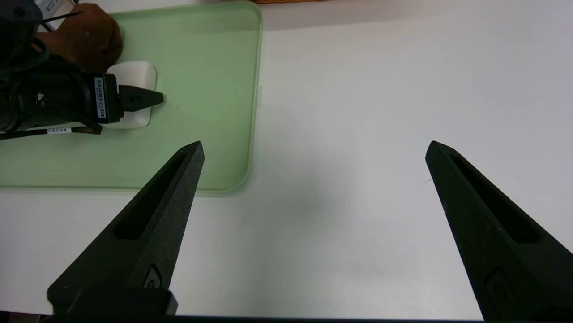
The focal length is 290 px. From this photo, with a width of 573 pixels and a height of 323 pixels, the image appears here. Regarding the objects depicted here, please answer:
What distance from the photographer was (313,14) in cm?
39.0

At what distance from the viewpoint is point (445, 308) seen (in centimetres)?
27.2

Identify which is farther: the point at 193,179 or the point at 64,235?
the point at 64,235

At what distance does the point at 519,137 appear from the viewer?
1.000 ft

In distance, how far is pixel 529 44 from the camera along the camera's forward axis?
33.2 centimetres

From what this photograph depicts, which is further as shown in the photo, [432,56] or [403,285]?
[432,56]

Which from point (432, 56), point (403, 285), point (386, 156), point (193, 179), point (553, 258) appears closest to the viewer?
point (553, 258)

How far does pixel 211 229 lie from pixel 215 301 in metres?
0.075

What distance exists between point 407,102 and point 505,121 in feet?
0.339

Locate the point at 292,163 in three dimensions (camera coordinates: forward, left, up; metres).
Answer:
(0.336, -0.004, 0.000)

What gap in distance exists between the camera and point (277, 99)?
1.188 ft

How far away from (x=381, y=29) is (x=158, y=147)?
321 millimetres

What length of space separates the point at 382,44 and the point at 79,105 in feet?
1.140

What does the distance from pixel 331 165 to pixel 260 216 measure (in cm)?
9.8

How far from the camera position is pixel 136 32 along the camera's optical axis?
425 millimetres

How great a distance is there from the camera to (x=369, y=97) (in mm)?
344

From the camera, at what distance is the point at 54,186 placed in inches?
14.73

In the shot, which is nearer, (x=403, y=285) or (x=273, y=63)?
(x=403, y=285)

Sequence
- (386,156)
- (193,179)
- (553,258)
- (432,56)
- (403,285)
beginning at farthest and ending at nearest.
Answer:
(432,56)
(386,156)
(403,285)
(193,179)
(553,258)

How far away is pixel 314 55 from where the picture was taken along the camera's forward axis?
0.371 meters

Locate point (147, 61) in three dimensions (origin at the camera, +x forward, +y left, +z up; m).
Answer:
(0.407, 0.200, 0.143)

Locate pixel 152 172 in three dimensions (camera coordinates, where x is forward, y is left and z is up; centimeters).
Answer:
(35.9, 16.9, -1.1)

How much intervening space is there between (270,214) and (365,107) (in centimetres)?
16.6
